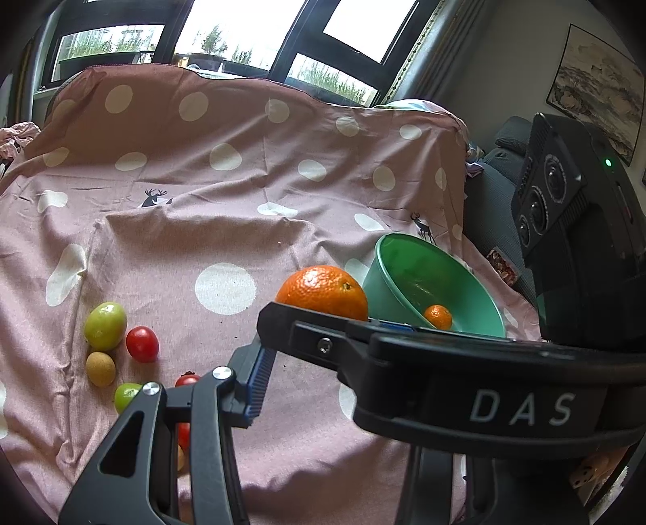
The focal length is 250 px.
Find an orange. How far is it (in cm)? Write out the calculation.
Location: (321, 288)
Endpoints: (286, 280), (366, 298)
Apparent size = sqrt((366 - 286)**2 + (298 - 280)**2) = 82 px
Real size ~ 3.6 cm
Distance = focal length * real size / apparent size = 250 * 3.6 / 82 = 11.0 cm
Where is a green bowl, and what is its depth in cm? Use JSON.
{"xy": [411, 276], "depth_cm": 37.6}
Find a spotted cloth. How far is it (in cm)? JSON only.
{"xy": [166, 192], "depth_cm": 32.4}
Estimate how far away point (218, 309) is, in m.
0.226
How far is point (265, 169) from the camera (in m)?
0.456
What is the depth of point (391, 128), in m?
0.637
